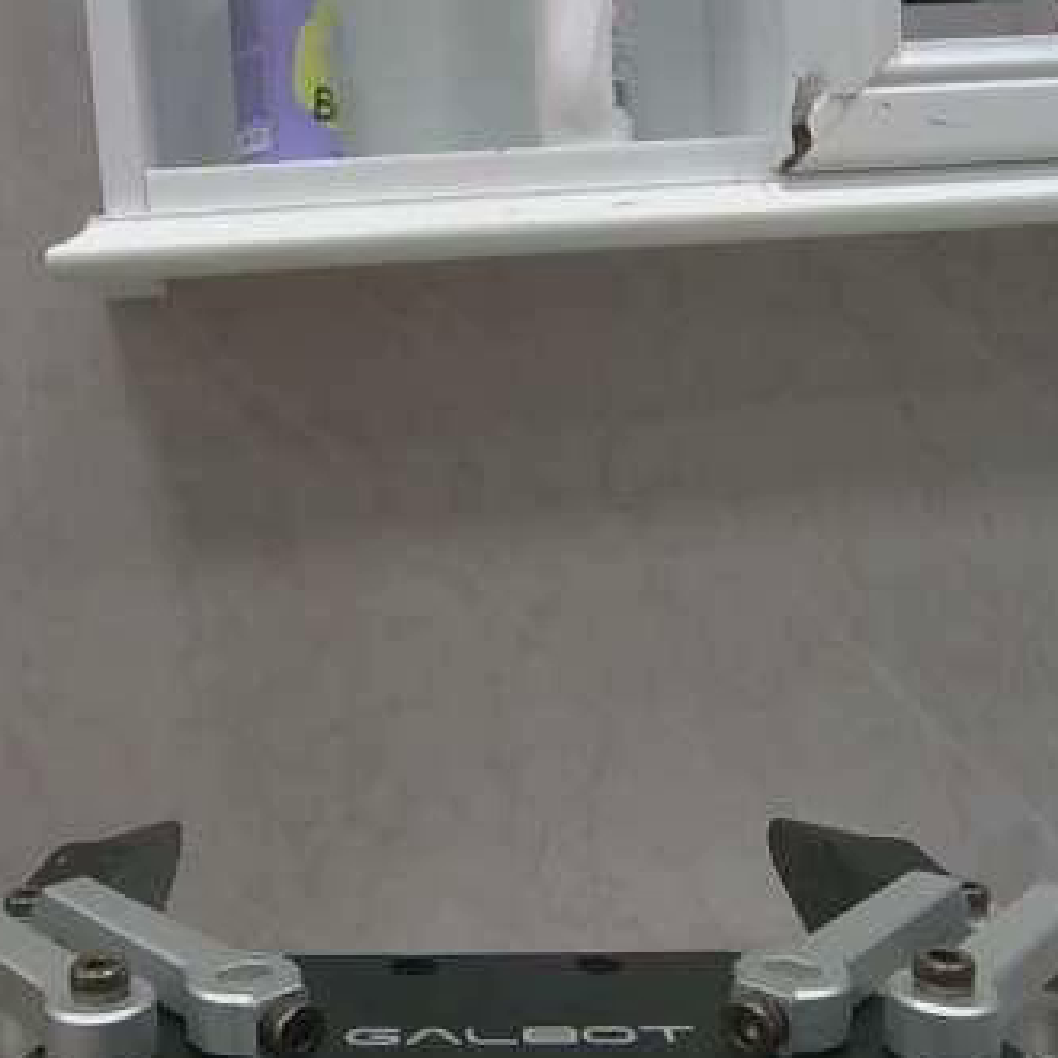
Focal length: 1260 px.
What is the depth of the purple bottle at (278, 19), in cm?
52.6
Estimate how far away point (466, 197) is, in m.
0.501
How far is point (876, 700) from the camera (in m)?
0.646
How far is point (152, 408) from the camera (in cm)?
60.1
